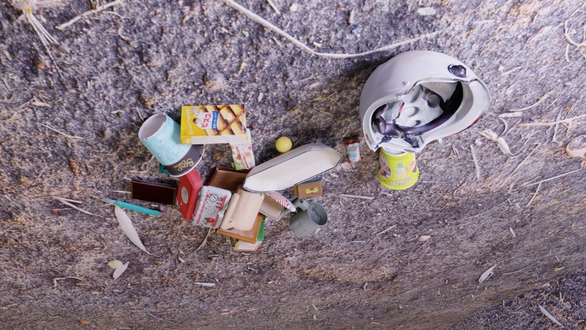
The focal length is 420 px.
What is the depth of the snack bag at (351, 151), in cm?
110.6
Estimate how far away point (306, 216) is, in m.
1.304
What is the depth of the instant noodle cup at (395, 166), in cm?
109.5
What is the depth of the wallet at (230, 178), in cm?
116.9
